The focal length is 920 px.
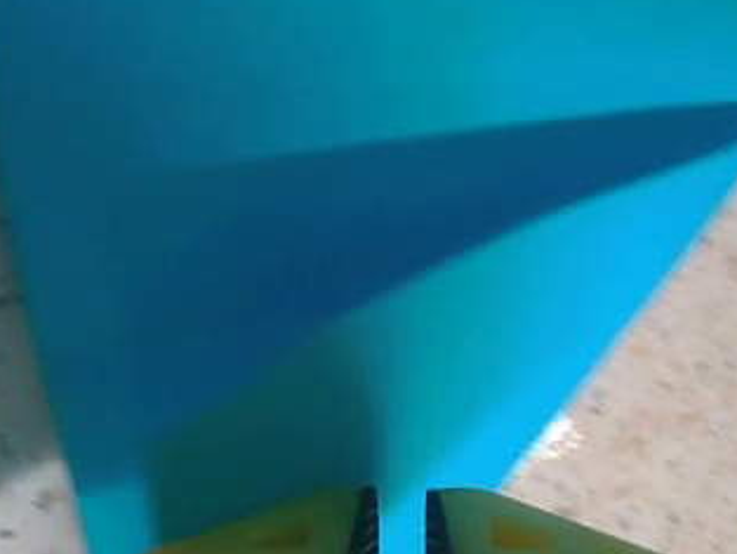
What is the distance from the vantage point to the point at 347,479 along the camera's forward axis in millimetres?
124

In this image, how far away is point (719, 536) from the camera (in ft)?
0.622

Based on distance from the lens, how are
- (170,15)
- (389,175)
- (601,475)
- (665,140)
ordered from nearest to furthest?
1. (170,15)
2. (389,175)
3. (665,140)
4. (601,475)

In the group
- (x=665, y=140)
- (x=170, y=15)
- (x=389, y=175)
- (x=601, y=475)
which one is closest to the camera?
(x=170, y=15)

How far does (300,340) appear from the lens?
0.370ft

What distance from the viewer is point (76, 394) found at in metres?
0.101

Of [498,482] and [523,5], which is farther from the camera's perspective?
[498,482]

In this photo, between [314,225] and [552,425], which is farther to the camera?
[552,425]

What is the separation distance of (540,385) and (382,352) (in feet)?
0.102

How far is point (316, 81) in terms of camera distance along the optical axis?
0.102m

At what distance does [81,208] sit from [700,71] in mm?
91

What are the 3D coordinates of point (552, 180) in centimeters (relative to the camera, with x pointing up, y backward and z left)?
(1.3, -12.5, -2.5)

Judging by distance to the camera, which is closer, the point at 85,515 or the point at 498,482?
the point at 85,515

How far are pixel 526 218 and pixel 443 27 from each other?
0.030 metres

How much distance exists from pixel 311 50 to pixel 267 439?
48mm

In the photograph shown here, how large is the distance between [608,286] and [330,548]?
0.077 metres

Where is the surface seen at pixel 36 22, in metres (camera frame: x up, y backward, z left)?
(0.024, -0.085, 0.031)

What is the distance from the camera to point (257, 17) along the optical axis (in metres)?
0.096

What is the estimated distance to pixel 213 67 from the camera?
95 millimetres

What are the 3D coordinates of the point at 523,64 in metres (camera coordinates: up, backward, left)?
(0.027, -0.116, -0.020)

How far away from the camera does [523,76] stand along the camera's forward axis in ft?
0.382

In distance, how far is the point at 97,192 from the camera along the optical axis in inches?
3.70
